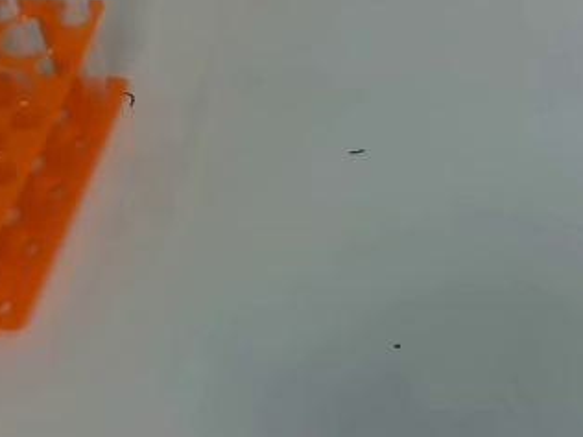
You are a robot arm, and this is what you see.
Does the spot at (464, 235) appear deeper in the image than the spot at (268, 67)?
nope
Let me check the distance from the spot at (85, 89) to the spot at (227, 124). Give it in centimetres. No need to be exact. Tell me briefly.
Close to 7 cm.
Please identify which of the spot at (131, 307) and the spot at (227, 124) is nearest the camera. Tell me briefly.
The spot at (131, 307), it seems.
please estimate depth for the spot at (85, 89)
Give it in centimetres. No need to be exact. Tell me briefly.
The spot at (85, 89) sits about 55 cm away.
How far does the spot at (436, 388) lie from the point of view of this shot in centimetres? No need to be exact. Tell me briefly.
That's 45 cm.
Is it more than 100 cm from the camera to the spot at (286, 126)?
nope
